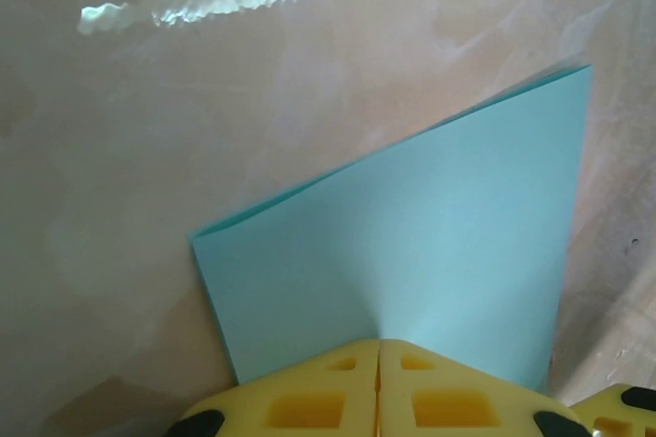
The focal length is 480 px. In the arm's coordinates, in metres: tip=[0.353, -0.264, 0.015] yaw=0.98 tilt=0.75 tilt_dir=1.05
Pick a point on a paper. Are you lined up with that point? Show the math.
Paper: pixel (428, 243)
Going straight down, the gripper lands at: (377, 360)
Error right in the picture: about 0.012 m
Error up in the picture: about 0.021 m
Picture right, in the arm's axes = (cos(yaw), sin(yaw)) = (cos(0.98), sin(0.98)) = (0.557, 0.830)
Picture up, in the arm's axes = (-sin(yaw), cos(yaw)) = (-0.830, 0.557)
Move = error right * picture right + error up * picture up = 0.012 * (0.557, 0.830) + 0.021 * (-0.830, 0.557) = (-0.011, 0.022) m
Target = tip + move = (0.353, -0.264) + (-0.011, 0.022) = (0.342, -0.242) m
Distance to move = sqrt((-0.011)^2 + 0.022^2) = 0.025 m
Lined up (within 0.02 m)? 0.025 >= 0.02, so no
